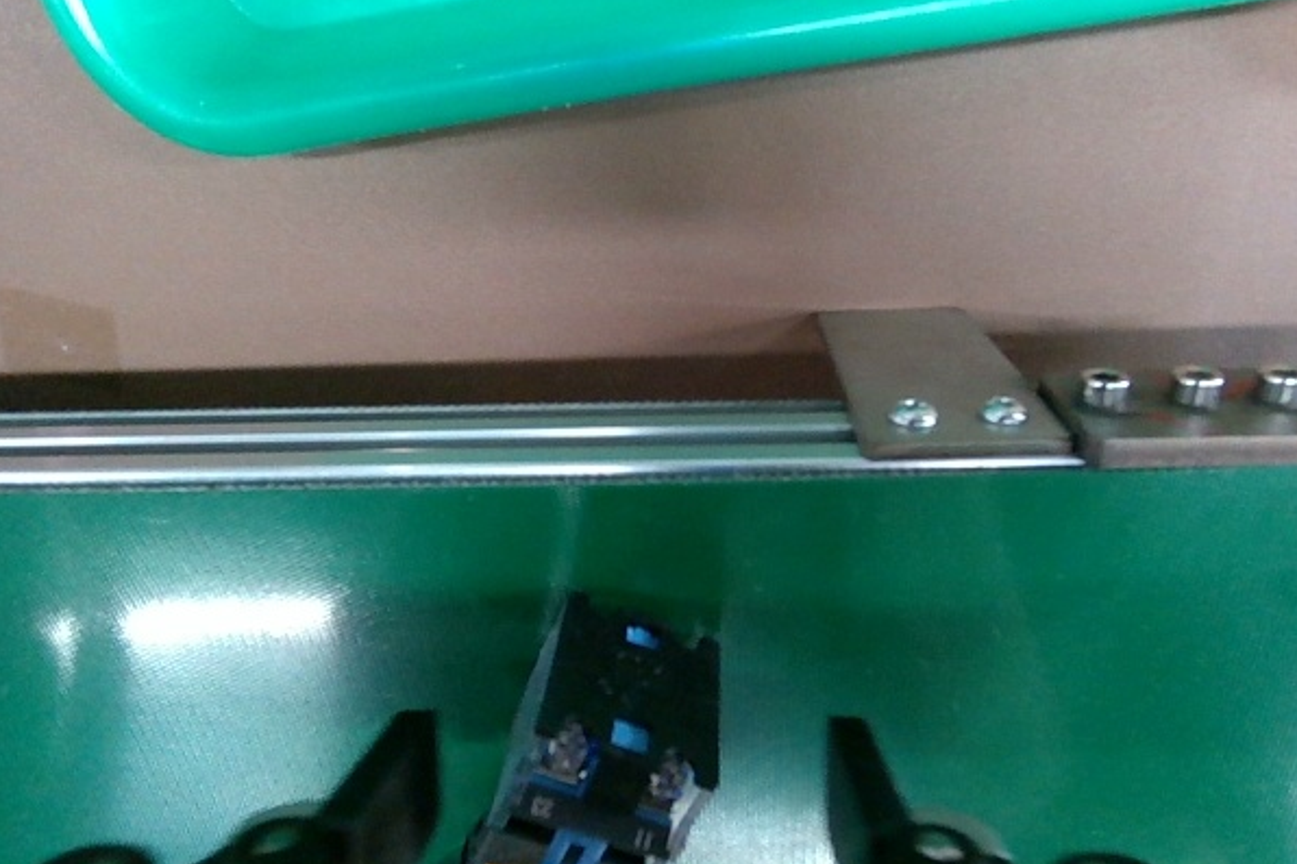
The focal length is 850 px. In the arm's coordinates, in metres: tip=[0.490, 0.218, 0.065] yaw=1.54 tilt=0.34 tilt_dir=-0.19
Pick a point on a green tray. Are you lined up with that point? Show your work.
Green tray: at (249, 38)
Where the gripper would land: (637, 752)
Error right in the picture ≈ -0.080 m
Error up in the picture ≈ 0.127 m
Picture right, in the arm's axes = (cos(yaw), sin(yaw)) = (cos(1.54), sin(1.54)) = (0.031, 1.000)
Picture up, in the arm's axes = (-sin(yaw), cos(yaw)) = (-1.000, 0.031)
Move = error right × picture right + error up × picture up = -0.080 × (0.031, 1.000) + 0.127 × (-1.000, 0.031) = (-0.129, -0.076) m
Target = tip + move = (0.490, 0.218) + (-0.129, -0.076) = (0.361, 0.142) m
Distance to move = √((-0.129)² + (-0.076)²) = 0.150 m
Lined up (within 0.02 m)? 0.150 ≥ 0.02, so no
